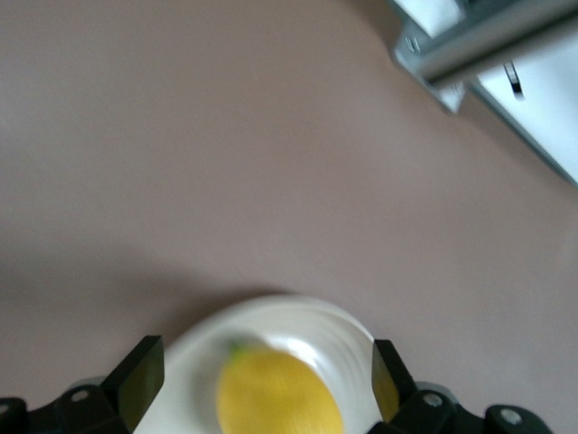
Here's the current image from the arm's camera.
the spot at pixel x=175, y=248 to the spot at pixel x=96, y=153 dist (mm): 71
the spot at pixel x=94, y=415 → the spot at pixel x=197, y=71 length (mm): 200
nearer of the spot at pixel x=94, y=415 and the spot at pixel x=81, y=298: spot at pixel x=94, y=415
